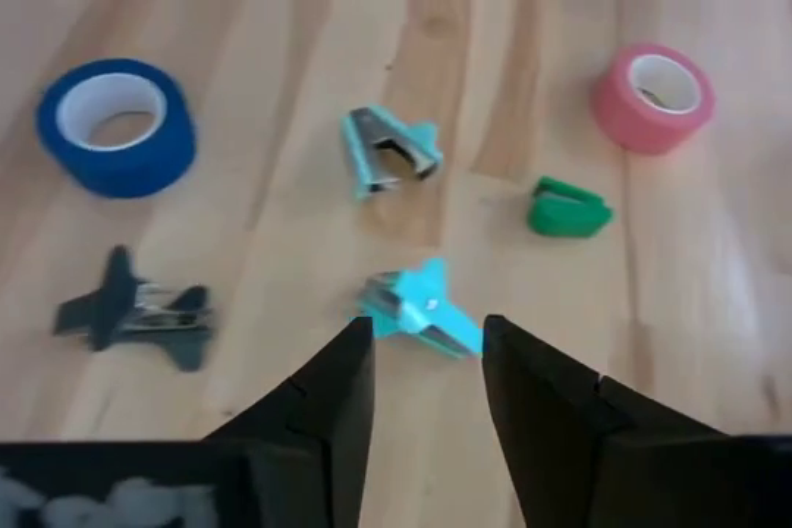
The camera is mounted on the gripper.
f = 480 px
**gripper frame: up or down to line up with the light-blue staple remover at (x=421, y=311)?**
down

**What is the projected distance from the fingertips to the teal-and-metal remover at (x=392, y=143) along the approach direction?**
about 147mm

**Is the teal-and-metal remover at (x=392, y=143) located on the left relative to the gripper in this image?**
yes

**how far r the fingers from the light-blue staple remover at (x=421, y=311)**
about 74mm

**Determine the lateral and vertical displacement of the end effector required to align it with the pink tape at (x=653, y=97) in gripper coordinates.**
141mm right; 50mm up

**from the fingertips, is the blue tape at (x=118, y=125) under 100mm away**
no

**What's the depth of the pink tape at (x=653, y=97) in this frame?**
about 277mm

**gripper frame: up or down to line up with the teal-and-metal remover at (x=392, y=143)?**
up

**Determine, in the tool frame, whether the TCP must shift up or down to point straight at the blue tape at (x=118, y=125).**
up

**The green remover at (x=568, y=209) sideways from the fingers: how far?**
76mm right

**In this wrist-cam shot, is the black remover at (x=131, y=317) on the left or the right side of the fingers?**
left

